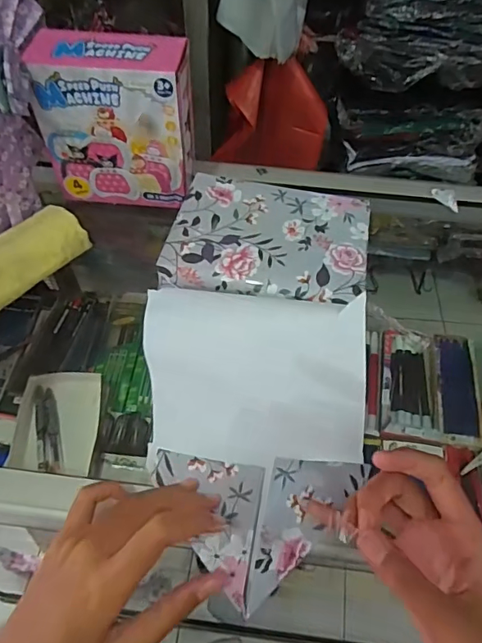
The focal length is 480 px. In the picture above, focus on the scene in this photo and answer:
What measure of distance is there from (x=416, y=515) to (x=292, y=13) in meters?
0.940

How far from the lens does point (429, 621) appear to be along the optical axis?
243 millimetres

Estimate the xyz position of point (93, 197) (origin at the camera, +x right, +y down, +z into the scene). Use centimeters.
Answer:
(-15.0, -12.6, 48.6)

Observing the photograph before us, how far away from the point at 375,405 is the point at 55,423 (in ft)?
1.228

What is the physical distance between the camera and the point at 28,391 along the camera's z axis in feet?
1.774

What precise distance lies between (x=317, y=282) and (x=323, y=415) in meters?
0.091

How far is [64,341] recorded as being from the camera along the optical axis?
2.061ft

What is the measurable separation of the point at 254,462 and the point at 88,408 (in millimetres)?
258

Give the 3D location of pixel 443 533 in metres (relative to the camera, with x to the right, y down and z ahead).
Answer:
(0.109, 0.114, 0.263)

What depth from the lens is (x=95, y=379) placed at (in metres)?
0.537

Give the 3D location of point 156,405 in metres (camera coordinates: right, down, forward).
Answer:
(-0.061, 0.061, 0.352)

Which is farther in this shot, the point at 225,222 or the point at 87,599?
the point at 225,222

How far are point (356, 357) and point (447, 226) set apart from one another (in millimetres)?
1301

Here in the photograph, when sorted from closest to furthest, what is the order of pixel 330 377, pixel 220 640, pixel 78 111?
pixel 330 377 < pixel 78 111 < pixel 220 640

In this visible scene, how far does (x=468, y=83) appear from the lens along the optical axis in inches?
40.97

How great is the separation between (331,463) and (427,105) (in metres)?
1.082

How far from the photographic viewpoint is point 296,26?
0.935 meters

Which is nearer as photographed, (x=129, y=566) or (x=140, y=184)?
(x=129, y=566)

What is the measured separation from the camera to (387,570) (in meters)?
0.243

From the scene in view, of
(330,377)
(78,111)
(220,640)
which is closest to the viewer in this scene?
(330,377)

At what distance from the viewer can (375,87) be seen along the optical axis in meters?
1.068

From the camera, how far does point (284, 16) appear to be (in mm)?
894

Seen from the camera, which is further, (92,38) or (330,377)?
(92,38)
